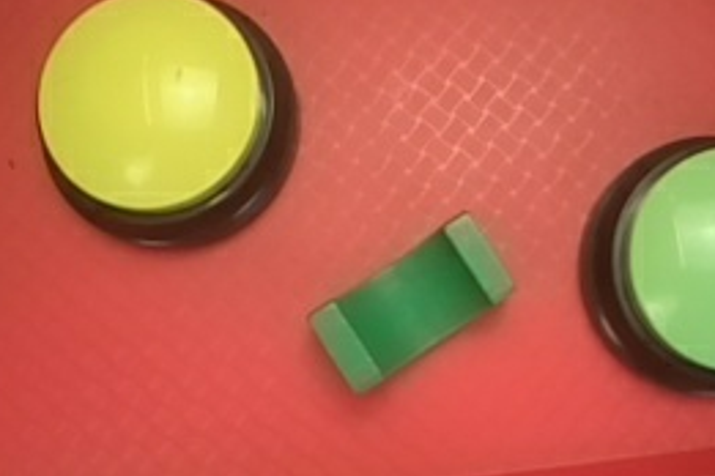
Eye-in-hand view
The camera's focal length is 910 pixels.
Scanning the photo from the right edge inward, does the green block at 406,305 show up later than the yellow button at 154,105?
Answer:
no
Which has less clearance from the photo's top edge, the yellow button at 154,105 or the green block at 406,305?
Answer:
the yellow button
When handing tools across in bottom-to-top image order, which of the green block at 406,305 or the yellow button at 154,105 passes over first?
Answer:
the green block
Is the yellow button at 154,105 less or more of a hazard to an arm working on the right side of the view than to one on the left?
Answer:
less
